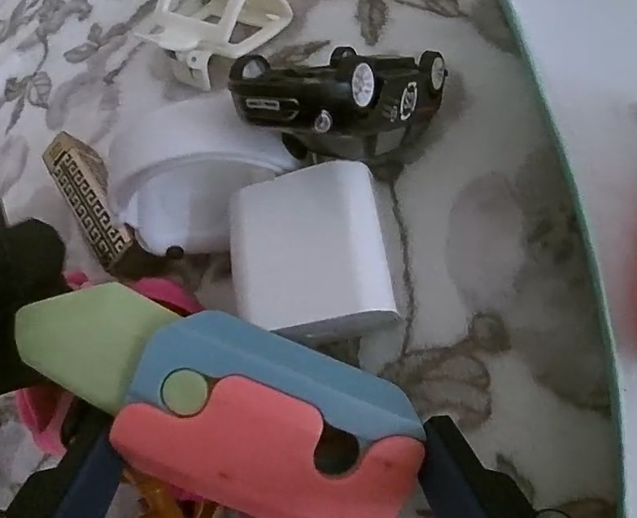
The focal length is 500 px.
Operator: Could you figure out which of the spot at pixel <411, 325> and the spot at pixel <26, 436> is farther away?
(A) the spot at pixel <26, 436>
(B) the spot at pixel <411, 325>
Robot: A
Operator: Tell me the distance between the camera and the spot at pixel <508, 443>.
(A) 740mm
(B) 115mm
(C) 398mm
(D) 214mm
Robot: B
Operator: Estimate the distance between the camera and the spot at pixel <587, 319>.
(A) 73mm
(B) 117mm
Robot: B
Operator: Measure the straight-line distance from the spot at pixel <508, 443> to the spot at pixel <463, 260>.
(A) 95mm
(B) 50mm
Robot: B
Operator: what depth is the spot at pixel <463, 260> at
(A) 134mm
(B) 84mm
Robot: A
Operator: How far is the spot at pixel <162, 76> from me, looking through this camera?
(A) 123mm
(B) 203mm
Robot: B
